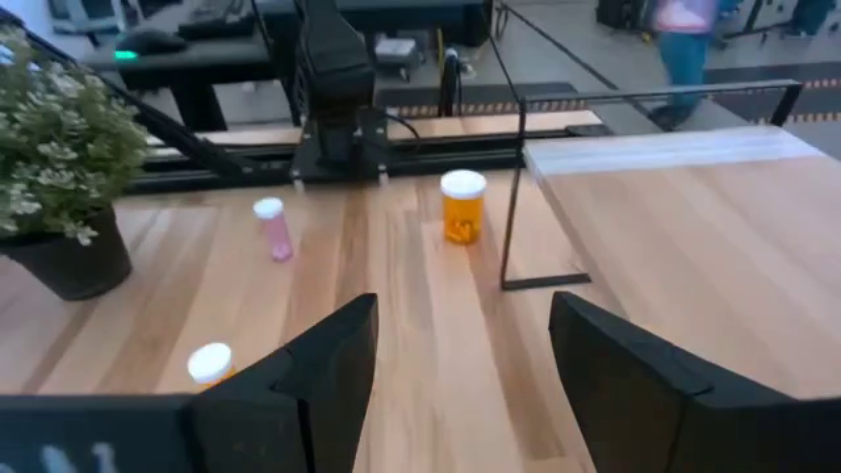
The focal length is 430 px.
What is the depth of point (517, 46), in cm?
391.1
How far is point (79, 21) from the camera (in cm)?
278.5
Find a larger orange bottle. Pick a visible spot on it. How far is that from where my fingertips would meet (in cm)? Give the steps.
Where the fingertips would meet: at (467, 310), depth ≈ 10.9 cm
Larger orange bottle: at (461, 208), depth ≈ 42.6 cm
Forward = object depth − fingertip depth = 42.6 − 10.9 = 31.7 cm
Right of the fingertips ≈ 2.5 cm
Down from the fingertips ≈ -4.8 cm
Distance = √(forward² + right² + down²) = √(31.7² + 2.5² + (-4.8)²) = 32.2 cm
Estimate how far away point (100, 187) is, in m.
0.329
